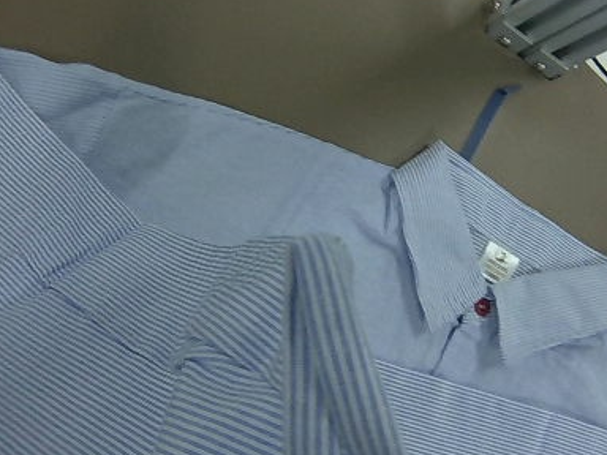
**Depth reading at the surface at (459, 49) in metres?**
0.500 meters

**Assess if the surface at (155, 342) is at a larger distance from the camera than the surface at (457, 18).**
no

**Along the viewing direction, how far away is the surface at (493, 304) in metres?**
0.485 meters

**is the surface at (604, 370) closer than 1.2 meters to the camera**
yes

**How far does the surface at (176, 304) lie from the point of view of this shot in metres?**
0.421 meters

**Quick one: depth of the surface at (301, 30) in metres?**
0.465 meters

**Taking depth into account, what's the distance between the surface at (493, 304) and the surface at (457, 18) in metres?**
0.199 meters

